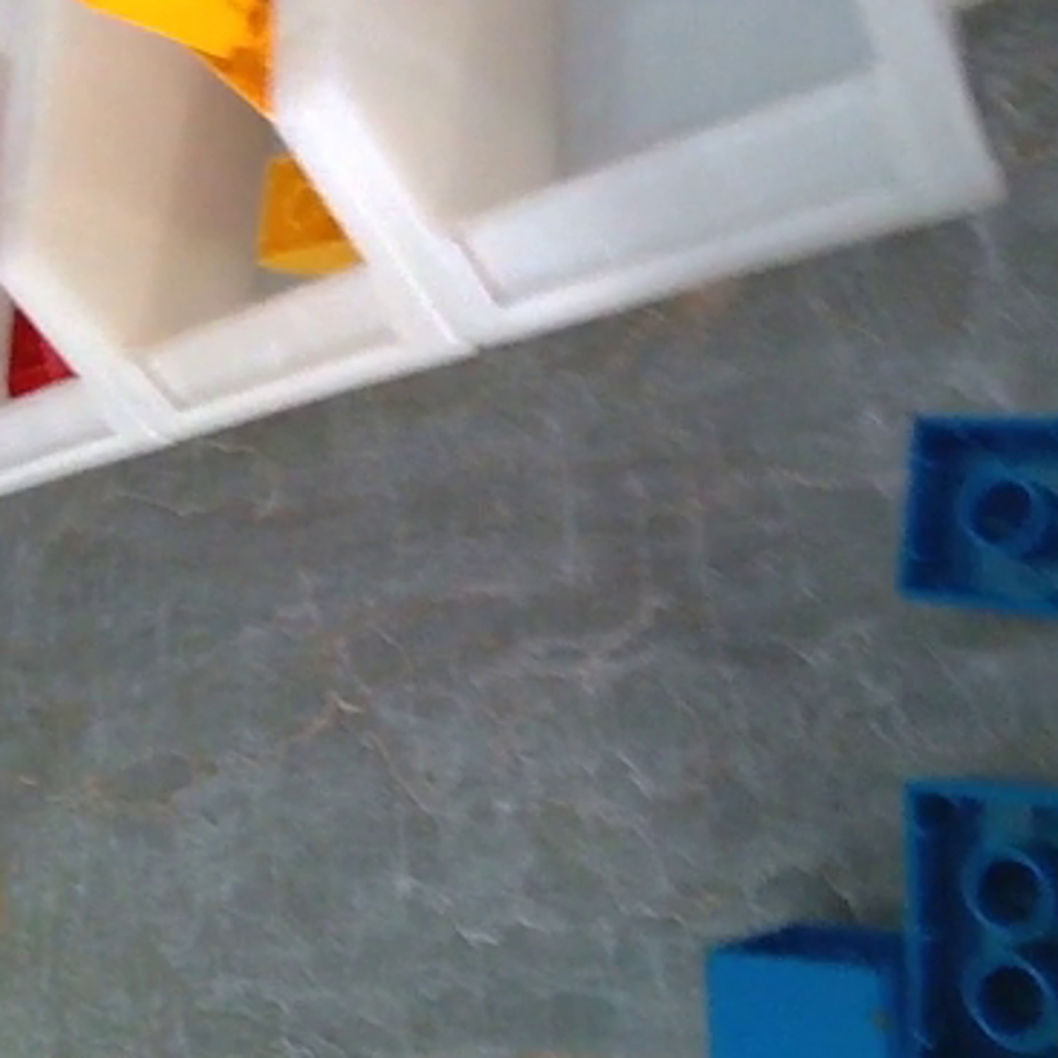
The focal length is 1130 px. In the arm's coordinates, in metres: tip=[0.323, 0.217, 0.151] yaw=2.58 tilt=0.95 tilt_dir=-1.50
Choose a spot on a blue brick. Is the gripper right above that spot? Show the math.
Blue brick: pixel (1019, 872)
Where the gripper would land: (1019, 821)
Offset right in the image ≈ -0.002 m
Offset up in the image ≈ -0.007 m
Image right, in the arm's axes = (cos(yaw), sin(yaw)) = (cos(2.58), sin(2.58)) = (-0.846, 0.533)
Image up, in the arm's axes = (-sin(yaw), cos(yaw)) = (-0.533, -0.846)
Move = offset right × image right + offset up × image up = -0.002 × (-0.846, 0.533) + (-0.007) × (-0.533, -0.846) = (0.005, 0.005) m
Target = tip + move = (0.323, 0.217) + (0.005, 0.005) = (0.328, 0.222) m
Distance to move = √(0.005² + 0.005²) = 0.007 m
Lined up (within 0.02 m)? 0.007 < 0.02, so yes
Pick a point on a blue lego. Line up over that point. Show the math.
Blue lego: pixel (1019, 500)
Where the gripper would land: (1019, 821)
Offset right in the image ≈ 0.005 m
Offset up in the image ≈ 0.053 m
Image right, in the arm's axes = (cos(yaw), sin(yaw)) = (cos(2.58), sin(2.58)) = (-0.846, 0.533)
Image up, in the arm's axes = (-sin(yaw), cos(yaw)) = (-0.533, -0.846)
Move = offset right × image right + offset up × image up = 0.005 × (-0.846, 0.533) + 0.053 × (-0.533, -0.846) = (-0.032, -0.042) m
Target = tip + move = (0.323, 0.217) + (-0.032, -0.042) = (0.291, 0.175) m
Distance to move = √((-0.032)² + (-0.042)²) = 0.053 m
Lined up already (within 0.02 m)? 0.053 ≥ 0.02, so no
